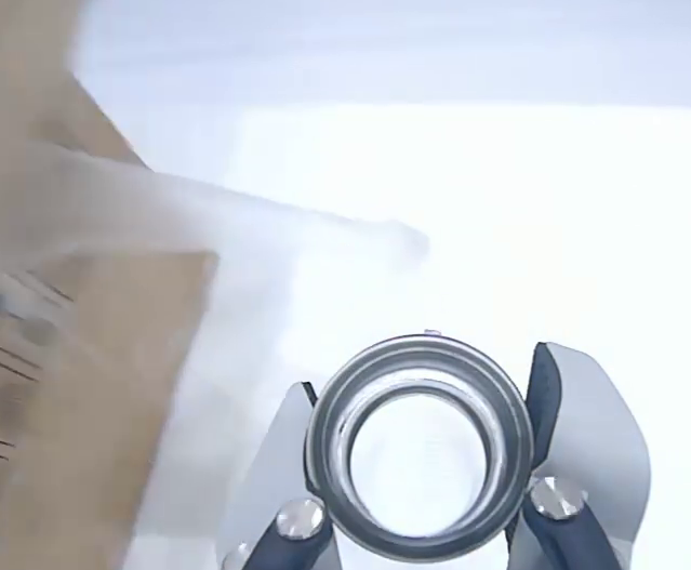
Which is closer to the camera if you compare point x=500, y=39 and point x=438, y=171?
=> point x=438, y=171
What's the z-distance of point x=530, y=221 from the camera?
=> 14.0 inches
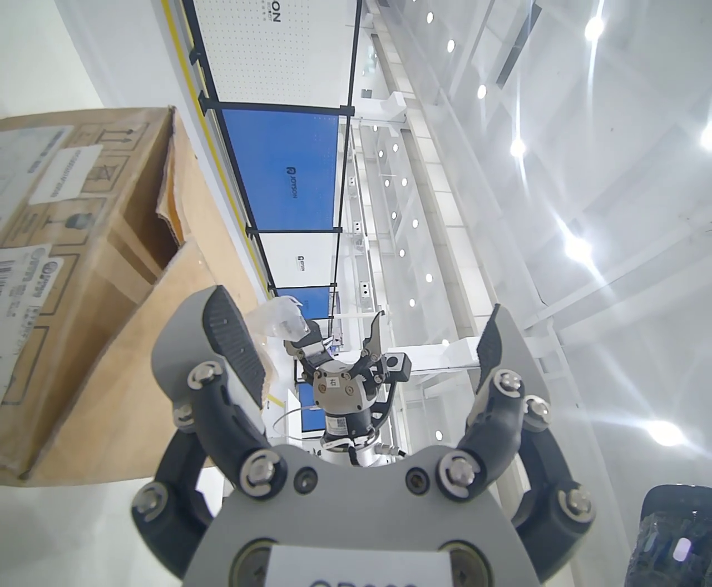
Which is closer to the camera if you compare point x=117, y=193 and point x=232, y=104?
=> point x=117, y=193
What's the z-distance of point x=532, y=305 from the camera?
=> 205.7 inches
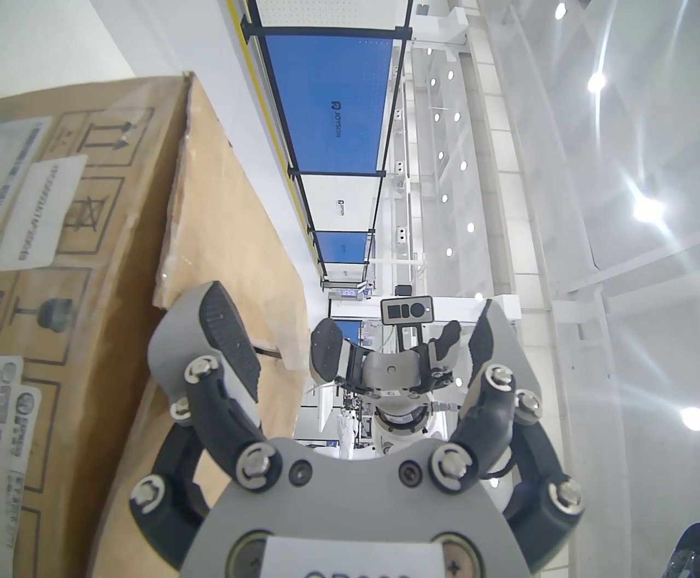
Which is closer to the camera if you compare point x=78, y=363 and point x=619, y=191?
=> point x=78, y=363
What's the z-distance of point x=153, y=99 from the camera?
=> 4.2 inches
